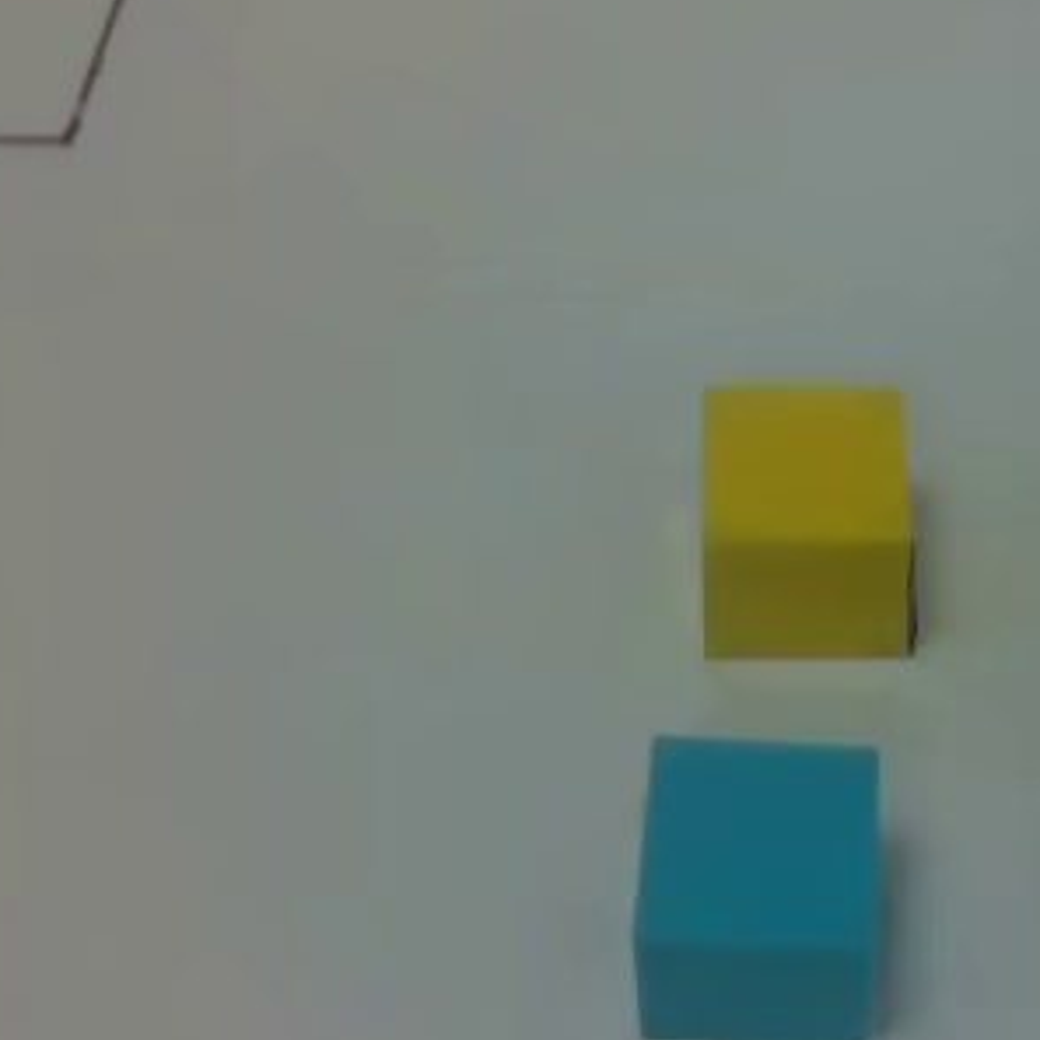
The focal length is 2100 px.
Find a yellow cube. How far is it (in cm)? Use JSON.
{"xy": [807, 523], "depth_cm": 40.6}
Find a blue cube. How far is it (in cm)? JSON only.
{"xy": [761, 891], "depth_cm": 36.0}
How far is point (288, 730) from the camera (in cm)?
41.9
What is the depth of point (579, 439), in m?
0.47
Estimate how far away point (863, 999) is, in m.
0.37
